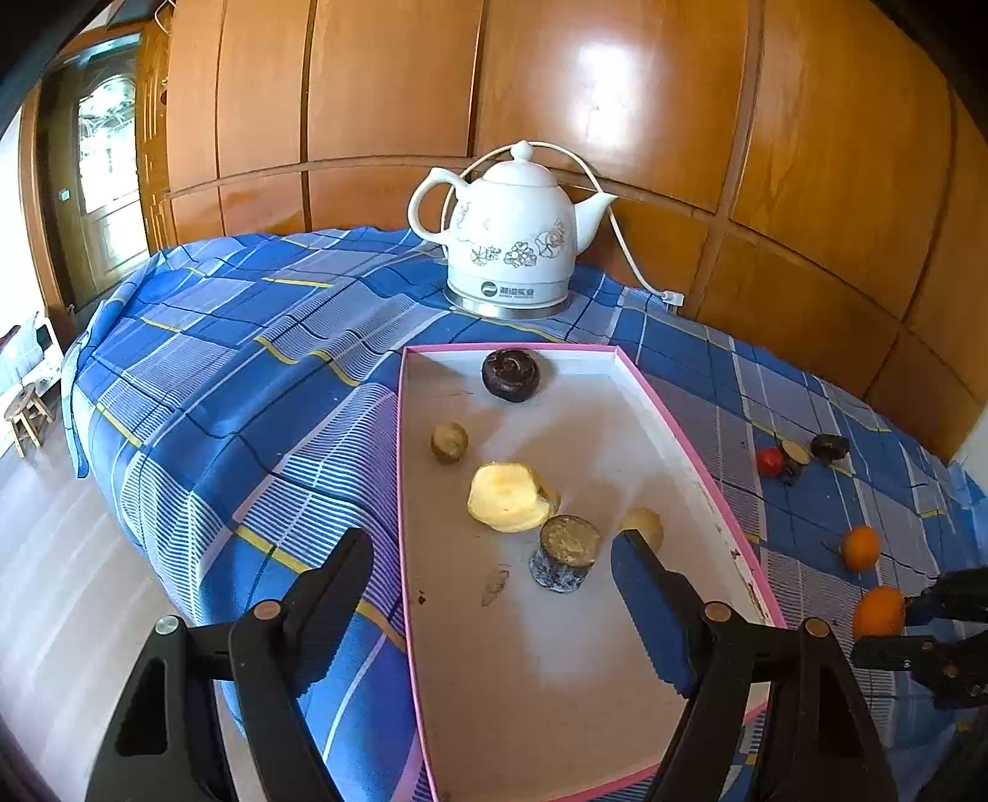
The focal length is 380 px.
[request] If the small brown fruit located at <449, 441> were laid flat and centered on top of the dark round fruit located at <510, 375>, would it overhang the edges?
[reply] no
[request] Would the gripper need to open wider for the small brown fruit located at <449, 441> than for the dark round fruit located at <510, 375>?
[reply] no
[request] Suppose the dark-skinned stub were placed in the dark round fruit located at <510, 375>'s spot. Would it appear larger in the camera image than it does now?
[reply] no
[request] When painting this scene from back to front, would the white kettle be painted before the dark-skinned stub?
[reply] yes
